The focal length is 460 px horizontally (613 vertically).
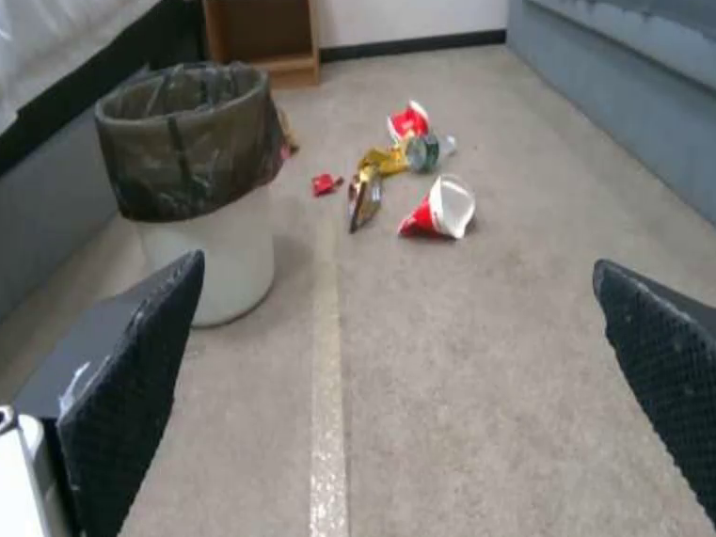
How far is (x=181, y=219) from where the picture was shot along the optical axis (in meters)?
0.614

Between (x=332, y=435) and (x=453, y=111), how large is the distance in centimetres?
102.9

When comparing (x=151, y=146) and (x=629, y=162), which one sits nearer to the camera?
(x=151, y=146)

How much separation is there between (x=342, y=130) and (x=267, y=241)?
0.658 metres

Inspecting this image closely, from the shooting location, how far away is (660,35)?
911 millimetres

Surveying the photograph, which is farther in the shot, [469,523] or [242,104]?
[242,104]

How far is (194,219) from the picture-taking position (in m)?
0.622

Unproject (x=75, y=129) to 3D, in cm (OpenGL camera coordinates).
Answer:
(-57.5, 21.3, -90.4)

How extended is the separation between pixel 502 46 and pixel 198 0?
124.0cm

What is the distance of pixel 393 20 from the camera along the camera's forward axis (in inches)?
76.04

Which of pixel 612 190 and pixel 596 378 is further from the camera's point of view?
pixel 612 190

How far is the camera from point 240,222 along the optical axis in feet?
2.191

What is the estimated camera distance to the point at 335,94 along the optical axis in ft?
5.251

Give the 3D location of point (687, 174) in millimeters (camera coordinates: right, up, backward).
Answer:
(623, 134, -885)

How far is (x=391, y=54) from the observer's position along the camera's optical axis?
6.518 feet

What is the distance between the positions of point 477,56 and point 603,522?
1647mm

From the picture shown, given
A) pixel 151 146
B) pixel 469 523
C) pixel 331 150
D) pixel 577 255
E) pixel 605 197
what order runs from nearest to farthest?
1. pixel 469 523
2. pixel 151 146
3. pixel 577 255
4. pixel 605 197
5. pixel 331 150

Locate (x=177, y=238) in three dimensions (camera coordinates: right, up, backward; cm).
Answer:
(-25.4, 3.2, -63.5)

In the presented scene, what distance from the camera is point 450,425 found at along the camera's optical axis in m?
0.545

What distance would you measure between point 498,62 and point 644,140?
837 millimetres

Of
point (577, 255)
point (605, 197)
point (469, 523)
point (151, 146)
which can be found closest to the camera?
point (469, 523)

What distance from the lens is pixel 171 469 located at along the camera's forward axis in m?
0.522

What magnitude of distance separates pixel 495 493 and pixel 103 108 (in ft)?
2.075
